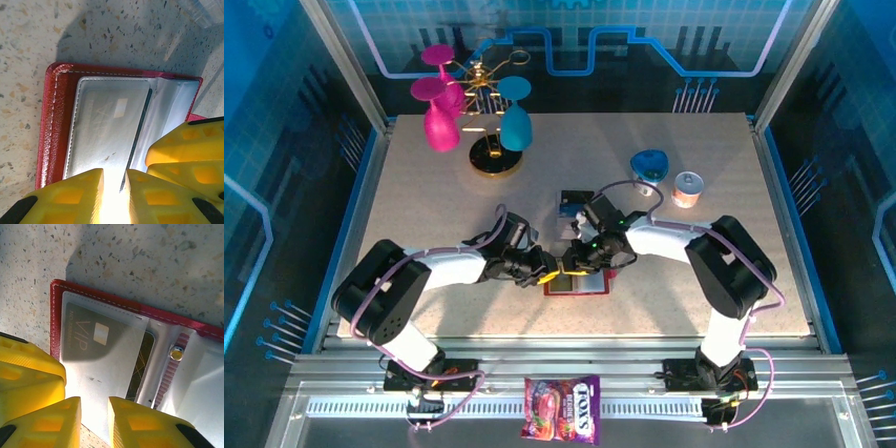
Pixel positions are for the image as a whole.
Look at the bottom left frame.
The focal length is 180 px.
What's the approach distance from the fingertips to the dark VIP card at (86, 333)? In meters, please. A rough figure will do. 0.03 meters.
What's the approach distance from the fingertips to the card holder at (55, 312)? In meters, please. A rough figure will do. 0.05 meters.
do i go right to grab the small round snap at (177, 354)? Yes.
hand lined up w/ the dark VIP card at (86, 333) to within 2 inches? Yes.
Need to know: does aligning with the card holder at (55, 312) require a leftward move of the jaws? Yes.
